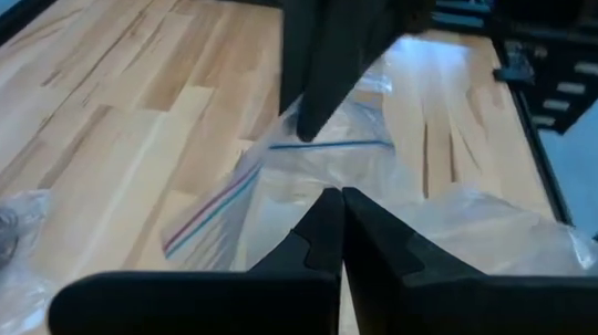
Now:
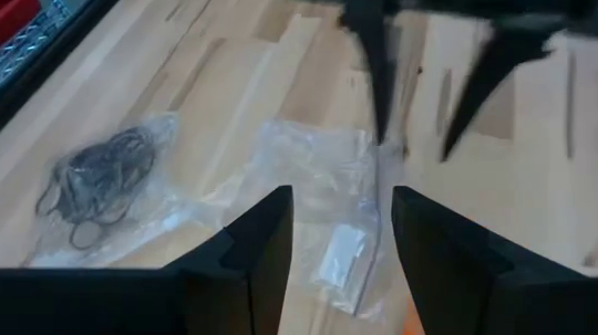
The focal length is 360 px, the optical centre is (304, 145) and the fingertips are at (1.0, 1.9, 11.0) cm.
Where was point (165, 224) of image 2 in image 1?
[26, 324]
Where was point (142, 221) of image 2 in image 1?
out of view
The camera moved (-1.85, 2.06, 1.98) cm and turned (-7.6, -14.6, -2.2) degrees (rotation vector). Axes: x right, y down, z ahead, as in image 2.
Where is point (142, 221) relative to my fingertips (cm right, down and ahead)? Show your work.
Match in image 1: out of view, so can't triangulate
Depth by eye ≈ 31.3 cm
Right of the camera = (x - centre x) * depth / focal length = (142 - 304) * 31.3 / 360 = -14.1 cm
Down from the camera = (y - centre y) * depth / focal length = (221 - 145) * 31.3 / 360 = 6.6 cm
From the fingertips = (right, down, depth) - fingertips = (-14.1, 6.6, 31.3) - (1.0, 1.9, 11.0) = (-15.1, 4.7, 20.3) cm
Would closing now pinch that exact spot? no
